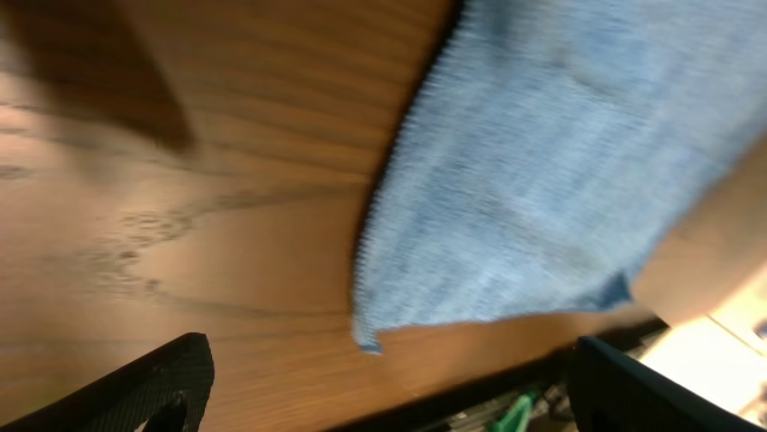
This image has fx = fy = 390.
Q1. Work out how far the gripper fingertips are from the cloth @ (590, 107). Report lengths in m. Answer in a sentence.
A1. I'd put it at 0.160 meters.

